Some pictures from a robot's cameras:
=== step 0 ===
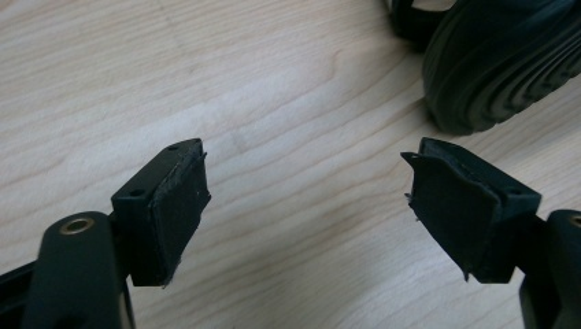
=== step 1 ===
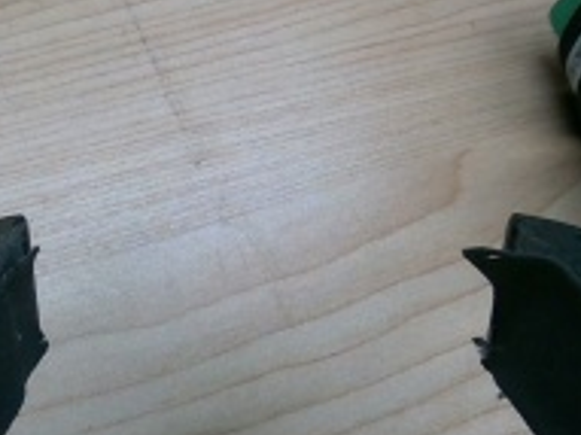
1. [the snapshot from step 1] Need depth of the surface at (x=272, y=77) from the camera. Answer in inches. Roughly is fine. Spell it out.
seven inches
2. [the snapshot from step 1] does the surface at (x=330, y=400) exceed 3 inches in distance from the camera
yes
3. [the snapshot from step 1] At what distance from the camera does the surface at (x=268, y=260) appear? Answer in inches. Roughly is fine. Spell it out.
six inches
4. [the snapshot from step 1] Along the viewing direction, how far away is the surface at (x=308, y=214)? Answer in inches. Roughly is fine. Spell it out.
seven inches
